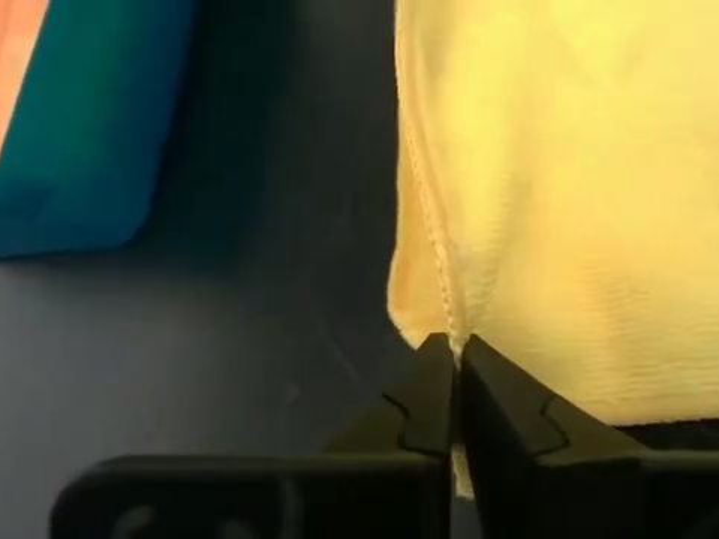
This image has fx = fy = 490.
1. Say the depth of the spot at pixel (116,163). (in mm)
The camera is 241 mm from the spot at pixel (116,163).
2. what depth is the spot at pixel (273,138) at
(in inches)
Its depth is about 8.8 in.
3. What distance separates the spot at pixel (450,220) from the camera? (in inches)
Looks like 5.3 in.
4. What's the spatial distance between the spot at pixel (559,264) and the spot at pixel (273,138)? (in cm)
Just about 14.5 cm.
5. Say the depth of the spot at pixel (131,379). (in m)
Estimated at 0.225 m.
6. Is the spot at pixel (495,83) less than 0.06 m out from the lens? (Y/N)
N
